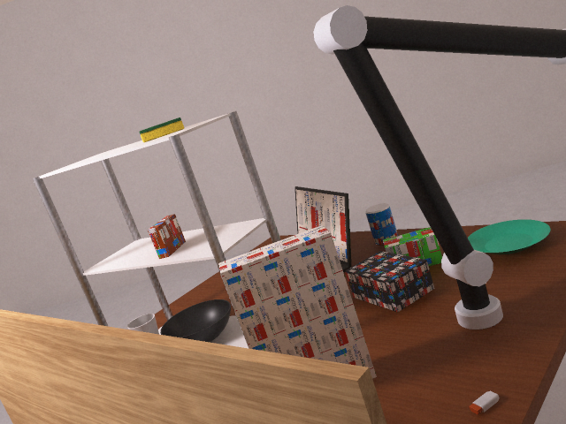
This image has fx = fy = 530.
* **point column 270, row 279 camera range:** 0.90 metres
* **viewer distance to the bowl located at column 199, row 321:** 1.43 metres
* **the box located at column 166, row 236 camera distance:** 1.22 metres
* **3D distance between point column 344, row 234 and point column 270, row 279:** 0.62 metres
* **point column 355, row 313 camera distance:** 0.94 metres
